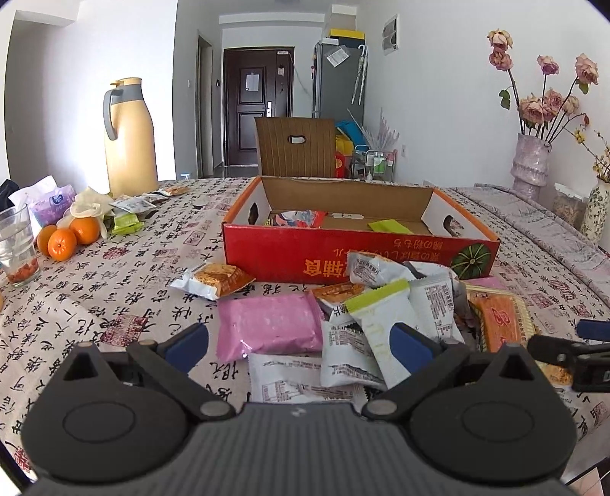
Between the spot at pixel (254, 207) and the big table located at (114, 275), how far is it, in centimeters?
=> about 22.0 centimeters
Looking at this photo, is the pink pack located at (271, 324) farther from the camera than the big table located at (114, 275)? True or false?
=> false
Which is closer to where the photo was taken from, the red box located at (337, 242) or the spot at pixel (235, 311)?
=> the spot at pixel (235, 311)
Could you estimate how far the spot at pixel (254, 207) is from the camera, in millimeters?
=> about 410 millimeters
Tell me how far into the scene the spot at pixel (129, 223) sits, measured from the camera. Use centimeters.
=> about 42.3 centimeters
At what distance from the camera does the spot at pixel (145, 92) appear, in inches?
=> about 84.8 inches
